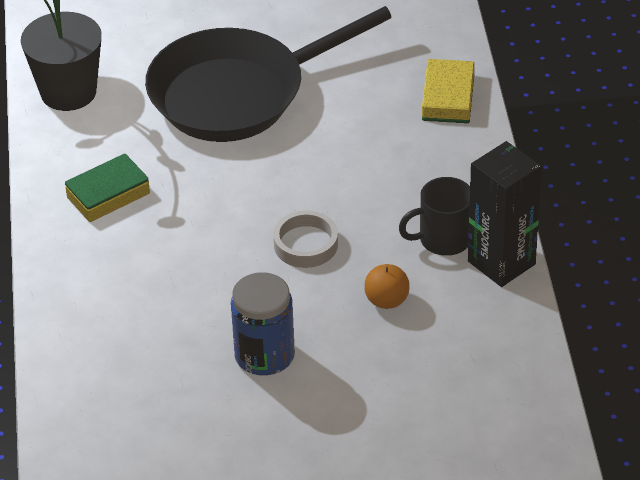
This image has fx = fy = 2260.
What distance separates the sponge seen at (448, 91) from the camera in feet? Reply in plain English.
In camera coordinates, the sponge seen at (448, 91) has a depth of 11.3 feet.
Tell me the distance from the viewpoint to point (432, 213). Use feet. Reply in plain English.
Point (432, 213) appears at a camera distance of 10.5 feet.
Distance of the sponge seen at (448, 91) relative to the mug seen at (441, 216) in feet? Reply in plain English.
The vector from the mug seen at (441, 216) to the sponge seen at (448, 91) has a length of 1.1 feet.
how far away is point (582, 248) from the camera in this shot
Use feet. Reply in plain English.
The estimated depth of point (582, 248) from the camera is 13.6 feet.
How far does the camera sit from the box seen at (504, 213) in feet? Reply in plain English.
The z-distance from the camera to the box seen at (504, 213) is 10.2 feet.
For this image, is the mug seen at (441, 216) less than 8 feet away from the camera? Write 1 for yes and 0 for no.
0
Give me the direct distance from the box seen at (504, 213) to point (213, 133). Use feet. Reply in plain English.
In the real scene, the box seen at (504, 213) and point (213, 133) are separated by 1.7 feet, point to point.
